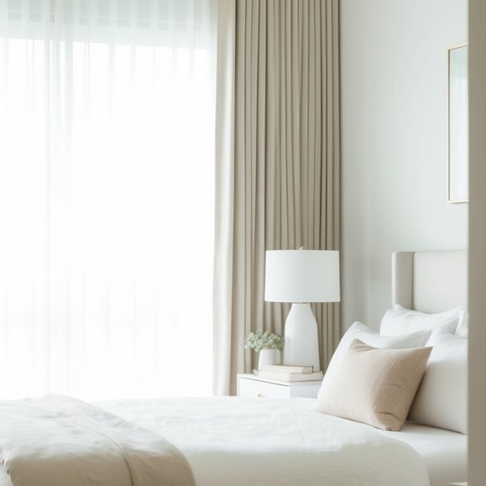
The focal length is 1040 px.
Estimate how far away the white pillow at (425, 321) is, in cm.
455.9
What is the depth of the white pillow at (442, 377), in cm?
370.1
